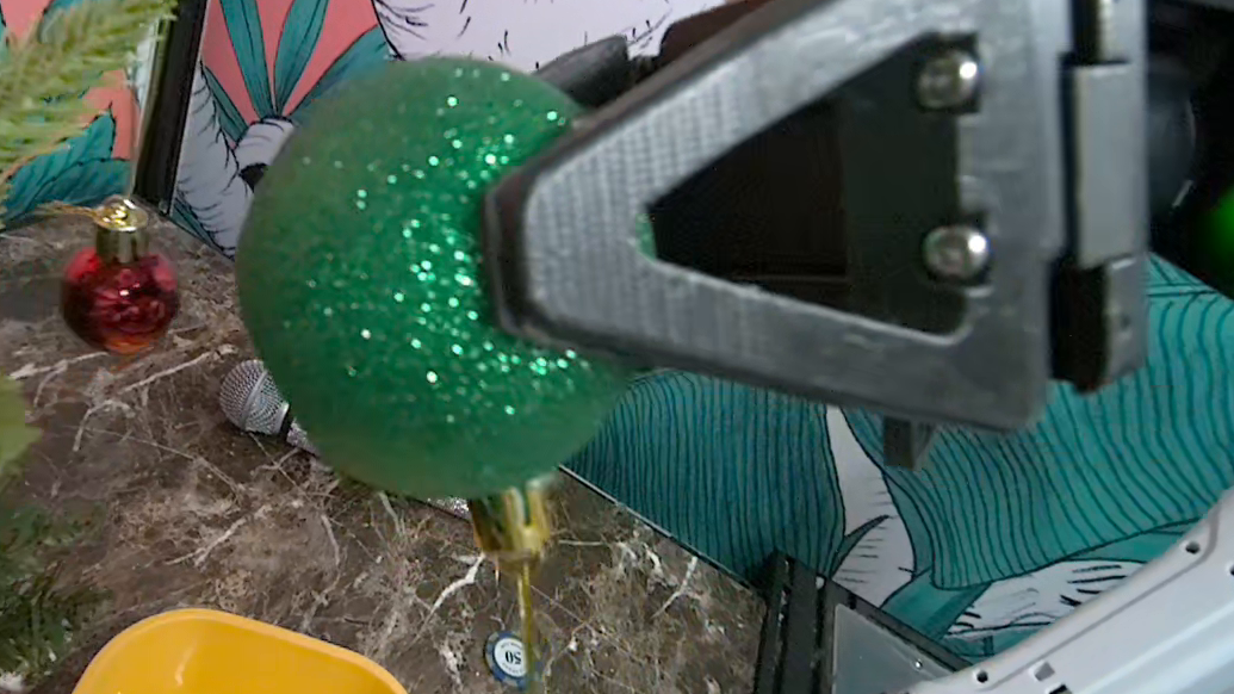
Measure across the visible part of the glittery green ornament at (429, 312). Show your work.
Actual size ≈ 4.8 cm
Edges: (380, 70), (466, 495)
Apparent size = sqrt((466 - 380)^2 + (495 - 70)^2) = 434 px
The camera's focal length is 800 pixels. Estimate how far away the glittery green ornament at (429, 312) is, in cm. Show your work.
Depth = focal length * actual size / apparent size = 800 * 4.8 / 434 = 8.8 cm
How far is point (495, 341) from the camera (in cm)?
8.8
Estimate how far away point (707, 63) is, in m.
0.089
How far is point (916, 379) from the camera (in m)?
0.098
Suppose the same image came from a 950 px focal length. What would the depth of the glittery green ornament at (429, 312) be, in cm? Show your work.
Depth = focal length * actual size / apparent size = 950 * 4.8 / 434 = 10.5 cm
